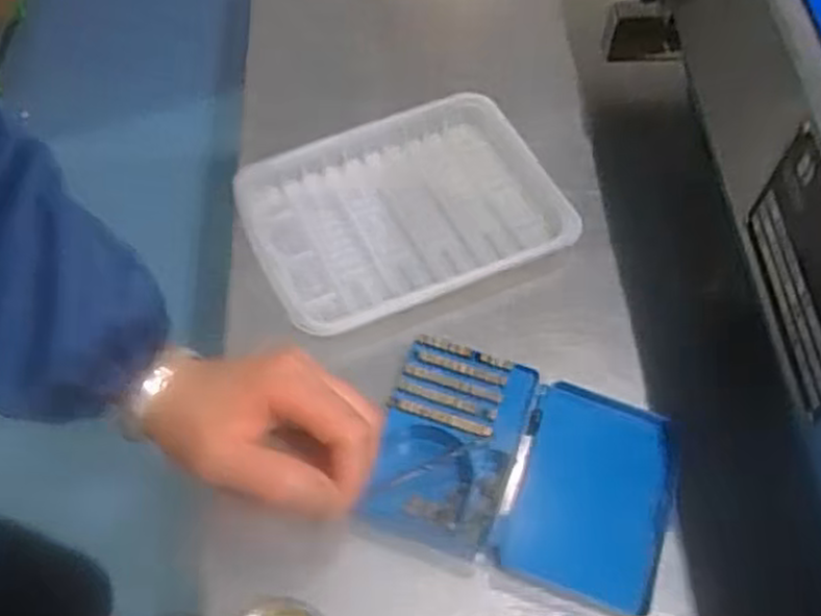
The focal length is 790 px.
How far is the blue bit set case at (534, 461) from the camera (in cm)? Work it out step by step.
Opposite edges: (386, 419), (668, 525)
Real size ≈ 15.1 cm
Size in the image = √((668 - 386)² + (525 - 419)²) = 301 px
Distance = focal length · real size / size in the image = 790 · 15.1 / 301 = 39.6 cm
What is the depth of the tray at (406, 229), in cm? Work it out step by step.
Opposite edges: (257, 262), (538, 162)
Real size ≈ 18.4 cm
Size in the image = √((538 - 257)² + (262 - 162)²) = 298 px
Distance = focal length · real size / size in the image = 790 · 18.4 / 298 = 48.8 cm
